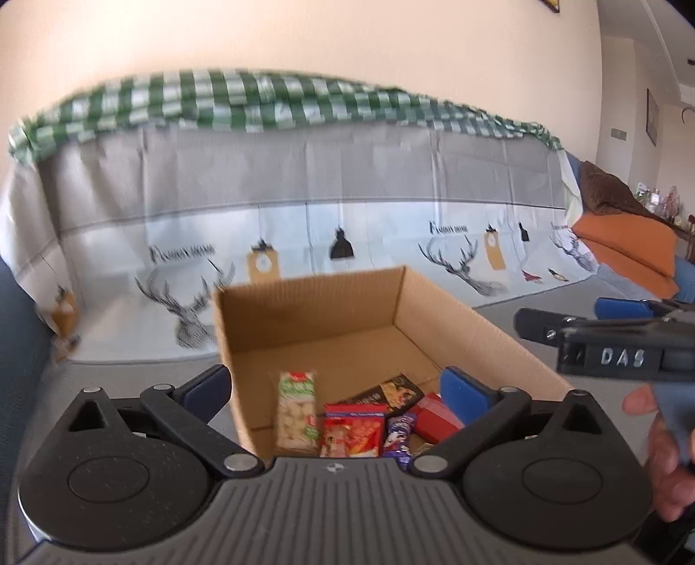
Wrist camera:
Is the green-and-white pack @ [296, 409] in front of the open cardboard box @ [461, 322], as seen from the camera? yes
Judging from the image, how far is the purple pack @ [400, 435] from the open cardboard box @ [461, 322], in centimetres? Somewhere around 17.1 cm.
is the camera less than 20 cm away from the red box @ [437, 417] no
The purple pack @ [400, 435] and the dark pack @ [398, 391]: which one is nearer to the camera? The purple pack, I think.
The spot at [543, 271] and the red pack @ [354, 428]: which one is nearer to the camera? The red pack @ [354, 428] is closer to the camera.
